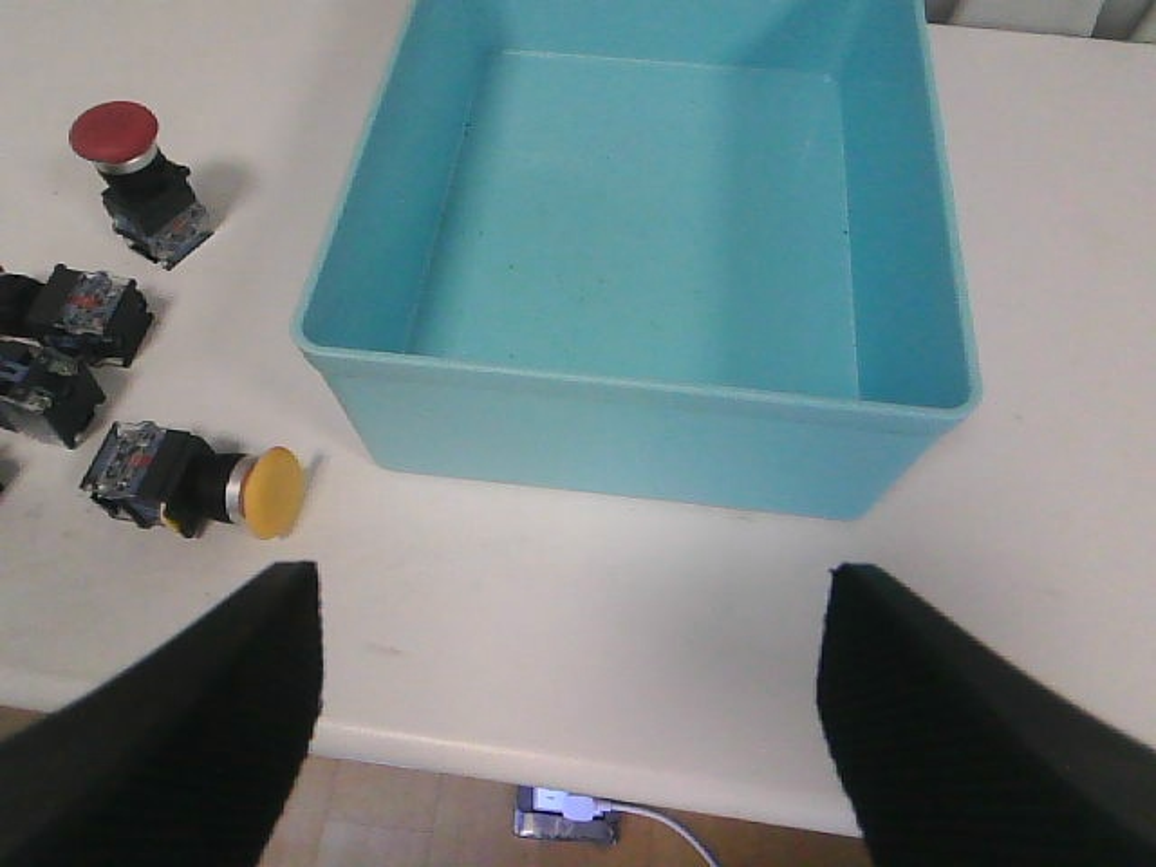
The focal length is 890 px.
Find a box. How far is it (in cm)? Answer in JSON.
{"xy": [640, 257], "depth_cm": 46.6}
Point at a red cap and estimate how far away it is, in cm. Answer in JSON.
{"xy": [111, 134], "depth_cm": 40.9}
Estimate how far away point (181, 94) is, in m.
0.531
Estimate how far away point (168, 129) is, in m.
0.516
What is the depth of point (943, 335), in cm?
33.3
